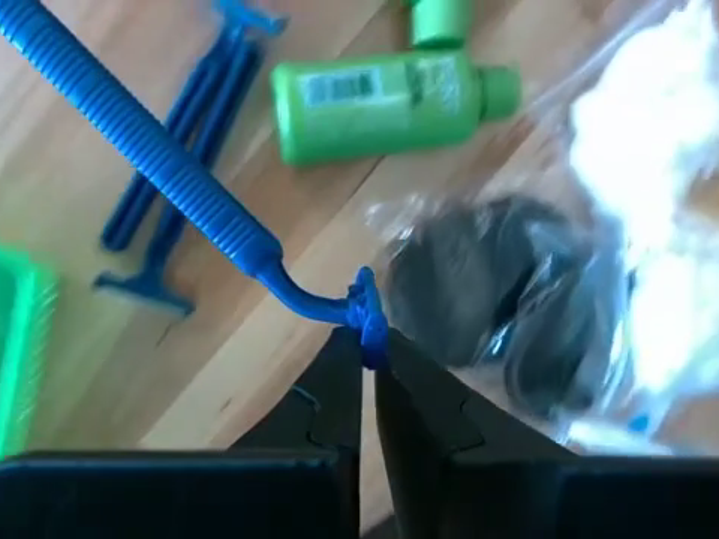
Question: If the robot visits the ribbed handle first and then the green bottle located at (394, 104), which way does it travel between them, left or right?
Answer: Right.

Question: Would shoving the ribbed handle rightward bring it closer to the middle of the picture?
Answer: Yes.

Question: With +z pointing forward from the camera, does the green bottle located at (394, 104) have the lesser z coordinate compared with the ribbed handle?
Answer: No.

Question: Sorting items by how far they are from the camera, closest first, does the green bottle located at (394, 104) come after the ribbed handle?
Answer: Yes.

